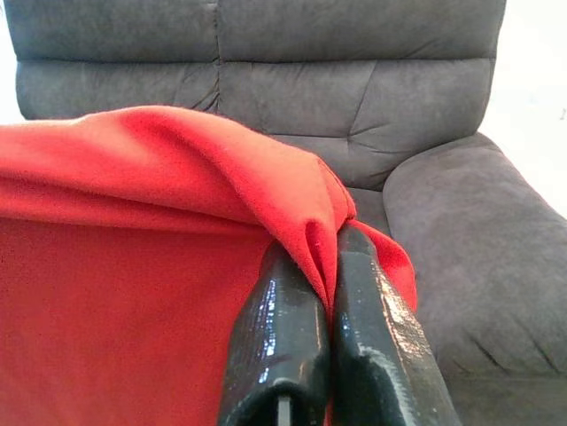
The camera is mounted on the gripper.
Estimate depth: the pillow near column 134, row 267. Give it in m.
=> The z-distance from the camera to the pillow near column 134, row 267 is 0.117 meters.
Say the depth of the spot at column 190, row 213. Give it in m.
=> From where the picture was taken, the spot at column 190, row 213 is about 0.096 meters away.
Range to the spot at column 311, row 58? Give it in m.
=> From the viewpoint of this photo, the spot at column 311, row 58 is 0.909 meters away.
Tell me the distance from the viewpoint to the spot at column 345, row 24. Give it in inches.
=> Along the camera's viewing axis, the spot at column 345, row 24 is 33.5 inches out.
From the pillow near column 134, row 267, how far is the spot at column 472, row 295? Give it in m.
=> The segment joining the pillow near column 134, row 267 and the spot at column 472, row 295 has a length of 0.470 meters.
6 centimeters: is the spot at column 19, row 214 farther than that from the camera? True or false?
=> true
